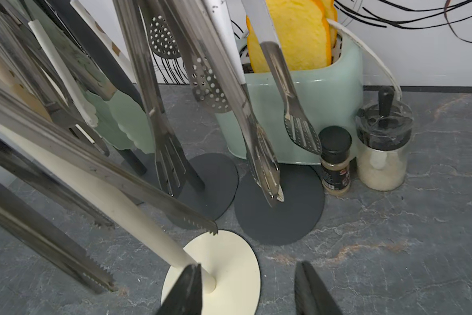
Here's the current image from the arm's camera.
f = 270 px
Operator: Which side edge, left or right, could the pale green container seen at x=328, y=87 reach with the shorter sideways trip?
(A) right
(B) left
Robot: A
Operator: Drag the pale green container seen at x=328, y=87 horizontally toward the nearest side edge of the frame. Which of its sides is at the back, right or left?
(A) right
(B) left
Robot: B
